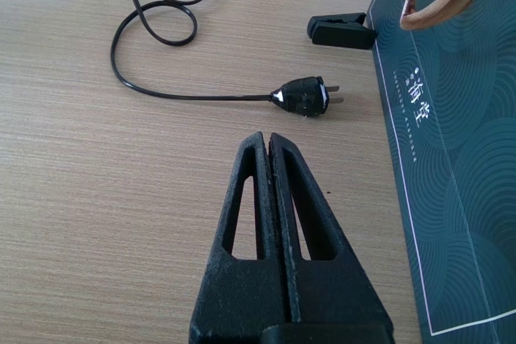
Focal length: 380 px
Q1. What distance separates the black plug from the camera (centimeters)?
A1. About 24.2 centimetres.

Q2. Tell me if the black clip is wider than 5.5 centimetres.
A2. No.

Q3. The black clip is how far from the camera (centimeters)?
A3. About 27.4 centimetres.

Q4. Give me the depth of the dark patterned bag. Use centimeters.
A4. About 15.5 centimetres.

Q5. Please tell me how long the black clip is. Use centimeters.
A5. About 4.9 centimetres.

